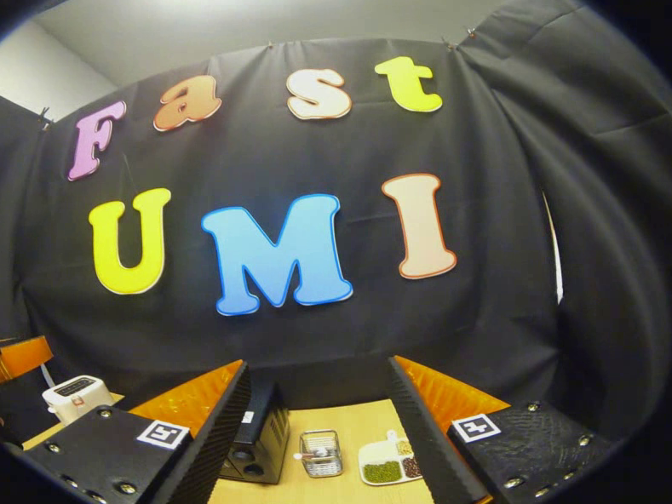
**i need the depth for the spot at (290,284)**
24.8 inches

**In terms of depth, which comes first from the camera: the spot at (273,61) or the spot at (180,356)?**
the spot at (180,356)

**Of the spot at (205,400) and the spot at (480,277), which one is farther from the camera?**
the spot at (480,277)

